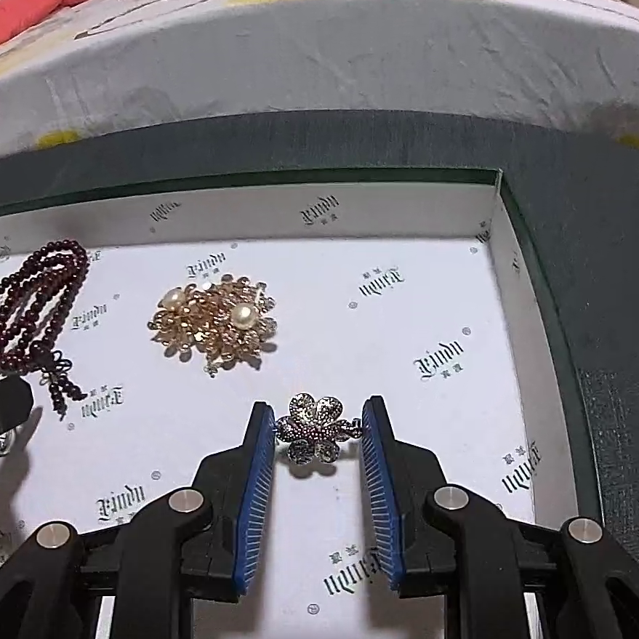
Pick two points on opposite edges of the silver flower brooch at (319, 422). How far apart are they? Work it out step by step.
True size ≈ 2.2 cm
Edges: (287, 455), (340, 402)
Size in pixels = sqrt((340 - 287)^2 + (455 - 402)^2) = 75 px
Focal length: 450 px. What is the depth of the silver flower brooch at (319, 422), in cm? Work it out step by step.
Distance from the camera = focal length * true size / size in pixels = 450 * 2.2 / 75 = 13.2 cm
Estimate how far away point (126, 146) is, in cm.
32.6
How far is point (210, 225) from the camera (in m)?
0.194
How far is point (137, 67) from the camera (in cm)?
34.2
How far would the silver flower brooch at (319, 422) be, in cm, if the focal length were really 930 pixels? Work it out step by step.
Distance from the camera = focal length * true size / size in pixels = 930 * 2.2 / 75 = 27.3 cm
